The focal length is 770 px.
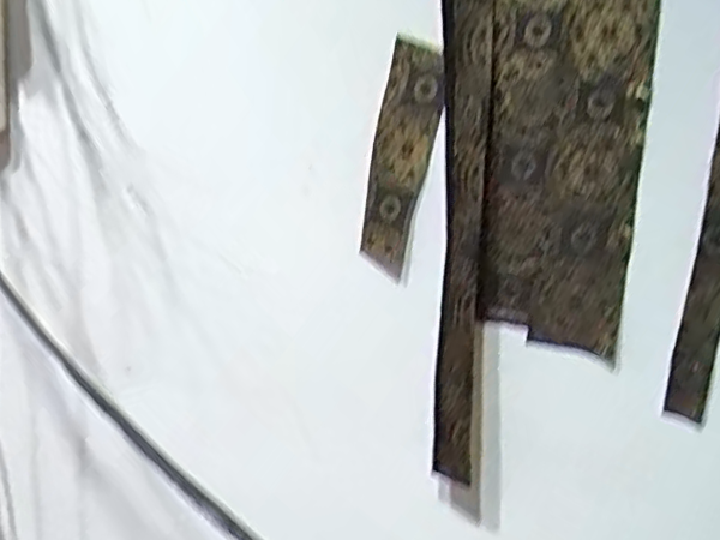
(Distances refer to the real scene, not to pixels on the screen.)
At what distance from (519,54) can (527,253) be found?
143mm

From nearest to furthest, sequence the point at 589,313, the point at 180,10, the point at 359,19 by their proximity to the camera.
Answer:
1. the point at 589,313
2. the point at 359,19
3. the point at 180,10

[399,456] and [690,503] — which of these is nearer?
[690,503]

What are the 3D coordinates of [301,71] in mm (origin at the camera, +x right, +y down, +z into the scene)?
(-48, -165, 638)

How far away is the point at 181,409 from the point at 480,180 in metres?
0.362

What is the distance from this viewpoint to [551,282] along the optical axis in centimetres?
57.4

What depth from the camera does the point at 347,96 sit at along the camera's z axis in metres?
0.614

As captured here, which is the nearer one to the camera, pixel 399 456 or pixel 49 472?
pixel 399 456

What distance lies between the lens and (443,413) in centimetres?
59.3

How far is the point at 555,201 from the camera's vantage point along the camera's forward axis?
559mm

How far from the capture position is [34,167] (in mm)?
741

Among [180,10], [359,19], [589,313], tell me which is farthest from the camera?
[180,10]

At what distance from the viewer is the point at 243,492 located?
0.709 meters

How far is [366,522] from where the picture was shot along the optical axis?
0.664 meters

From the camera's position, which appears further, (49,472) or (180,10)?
(49,472)

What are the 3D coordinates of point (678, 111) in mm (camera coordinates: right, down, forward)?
(225, -112, 541)

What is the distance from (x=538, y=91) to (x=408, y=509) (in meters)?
0.351

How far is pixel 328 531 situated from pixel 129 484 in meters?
0.212

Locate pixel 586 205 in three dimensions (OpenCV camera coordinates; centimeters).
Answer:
(16.5, -4.7, 55.9)

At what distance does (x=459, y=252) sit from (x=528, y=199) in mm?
65

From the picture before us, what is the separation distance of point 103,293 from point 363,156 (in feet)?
0.959

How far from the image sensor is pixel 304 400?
67.2 centimetres

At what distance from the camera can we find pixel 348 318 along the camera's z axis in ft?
2.082
